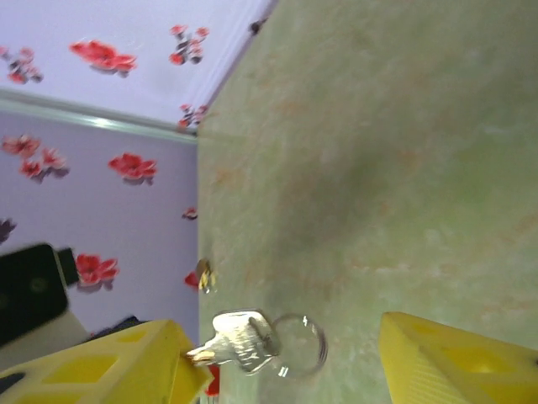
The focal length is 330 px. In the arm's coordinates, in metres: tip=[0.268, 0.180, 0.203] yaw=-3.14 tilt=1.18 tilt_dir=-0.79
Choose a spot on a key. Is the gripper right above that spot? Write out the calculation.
Key: pixel (238, 341)
Going straight down, the gripper lands: right of the image
Offset right in the image ≈ -0.026 m
Offset up in the image ≈ -0.005 m
Image right, in the arm's axes = (cos(yaw), sin(yaw)) = (cos(-3.14), sin(-3.14)) = (-1.000, -0.002)
Image up, in the arm's axes = (-sin(yaw), cos(yaw)) = (0.002, -1.000)
Move = offset right × image right + offset up × image up = -0.026 × (-1.000, -0.002) + (-0.005) × (0.002, -1.000) = (0.026, 0.005) m
Target = tip + move = (0.268, 0.180) + (0.026, 0.005) = (0.294, 0.185) m
Length of the move = √(0.026² + 0.005²) = 0.026 m
Lined up (within 0.02 m)? 0.026 ≥ 0.02, so no
